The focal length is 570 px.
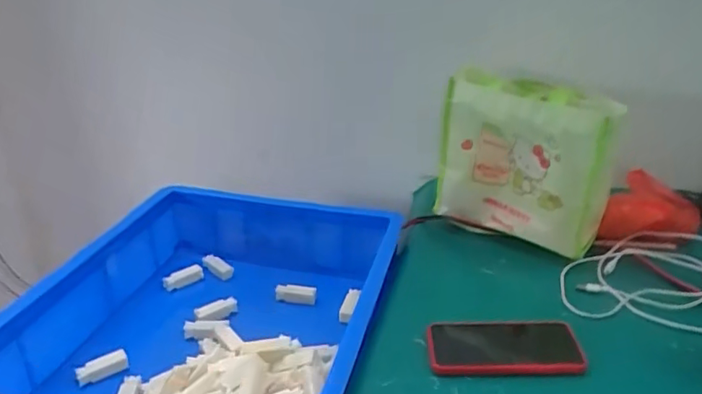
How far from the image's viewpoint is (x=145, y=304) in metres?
0.883

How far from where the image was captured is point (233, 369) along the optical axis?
2.188 ft

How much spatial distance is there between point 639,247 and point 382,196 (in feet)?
1.408

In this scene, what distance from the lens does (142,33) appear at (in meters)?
0.708

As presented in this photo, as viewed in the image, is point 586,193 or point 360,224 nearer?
point 586,193

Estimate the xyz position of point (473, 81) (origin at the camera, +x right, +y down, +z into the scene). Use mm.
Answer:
(166, -157, 774)

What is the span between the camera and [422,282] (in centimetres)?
81.2

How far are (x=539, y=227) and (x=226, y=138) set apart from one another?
522 mm

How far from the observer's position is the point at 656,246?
2.685ft

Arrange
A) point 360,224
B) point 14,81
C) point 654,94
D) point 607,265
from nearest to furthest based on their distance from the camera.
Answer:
point 607,265 → point 360,224 → point 654,94 → point 14,81

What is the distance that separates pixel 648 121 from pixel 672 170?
0.159 metres

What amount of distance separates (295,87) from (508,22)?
0.245 meters

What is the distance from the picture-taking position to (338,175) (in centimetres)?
95.8

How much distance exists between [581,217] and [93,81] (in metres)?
0.769

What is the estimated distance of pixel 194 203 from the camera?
0.989m

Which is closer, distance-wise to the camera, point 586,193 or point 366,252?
point 586,193

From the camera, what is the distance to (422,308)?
747 millimetres

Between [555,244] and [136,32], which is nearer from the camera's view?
[136,32]

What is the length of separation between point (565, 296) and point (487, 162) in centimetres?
23.1

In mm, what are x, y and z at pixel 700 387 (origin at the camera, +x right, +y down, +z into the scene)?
(361, 197, 588)

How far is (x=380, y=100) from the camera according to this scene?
0.591m

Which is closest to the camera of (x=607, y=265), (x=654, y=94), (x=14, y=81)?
(x=607, y=265)

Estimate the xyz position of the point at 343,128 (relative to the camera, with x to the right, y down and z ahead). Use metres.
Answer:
(-0.010, -0.087, 0.730)
